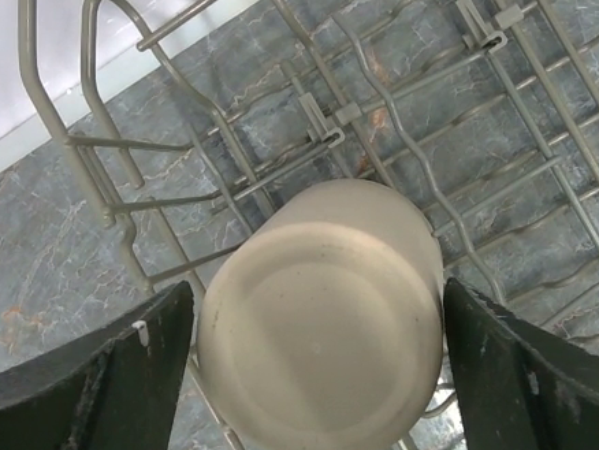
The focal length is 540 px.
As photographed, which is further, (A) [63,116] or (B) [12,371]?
(A) [63,116]

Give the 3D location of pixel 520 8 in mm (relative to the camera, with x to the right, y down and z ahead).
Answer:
(101, -99, 239)

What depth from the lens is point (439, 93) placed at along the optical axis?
9.98 inches

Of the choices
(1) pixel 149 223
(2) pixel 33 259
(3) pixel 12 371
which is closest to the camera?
(3) pixel 12 371

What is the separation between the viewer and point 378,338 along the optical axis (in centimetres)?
12.6

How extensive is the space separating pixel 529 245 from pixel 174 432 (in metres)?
0.219

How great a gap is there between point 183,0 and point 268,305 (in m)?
0.202

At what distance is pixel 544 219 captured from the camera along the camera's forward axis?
24.1cm

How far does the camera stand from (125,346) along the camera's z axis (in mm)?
101

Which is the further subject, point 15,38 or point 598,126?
point 15,38

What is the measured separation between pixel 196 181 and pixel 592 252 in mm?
200

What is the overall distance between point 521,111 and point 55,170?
0.254m

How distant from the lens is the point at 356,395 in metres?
0.128

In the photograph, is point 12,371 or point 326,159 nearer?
point 12,371

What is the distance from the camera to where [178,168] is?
0.953ft

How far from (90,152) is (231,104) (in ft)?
0.309

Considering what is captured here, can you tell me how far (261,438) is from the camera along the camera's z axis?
133 mm

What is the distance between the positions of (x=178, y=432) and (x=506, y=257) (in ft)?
0.670

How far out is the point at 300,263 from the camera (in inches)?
5.07

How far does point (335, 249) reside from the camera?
0.417 feet

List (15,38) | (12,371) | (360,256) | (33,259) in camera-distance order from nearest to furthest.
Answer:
(12,371), (360,256), (15,38), (33,259)

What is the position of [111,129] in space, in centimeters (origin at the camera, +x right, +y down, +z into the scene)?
(-8.1, -4.1, 23.5)

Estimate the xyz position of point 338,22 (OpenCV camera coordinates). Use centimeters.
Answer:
(1.9, -9.9, 26.1)
